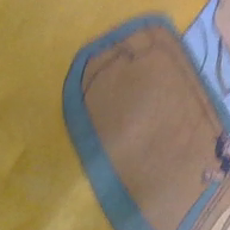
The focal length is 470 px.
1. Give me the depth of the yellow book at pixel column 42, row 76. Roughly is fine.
92 millimetres
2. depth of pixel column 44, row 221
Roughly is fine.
96 millimetres
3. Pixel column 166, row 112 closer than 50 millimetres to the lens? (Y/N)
N
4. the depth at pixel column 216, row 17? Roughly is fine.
109 millimetres
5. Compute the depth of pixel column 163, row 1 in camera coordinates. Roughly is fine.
102 millimetres
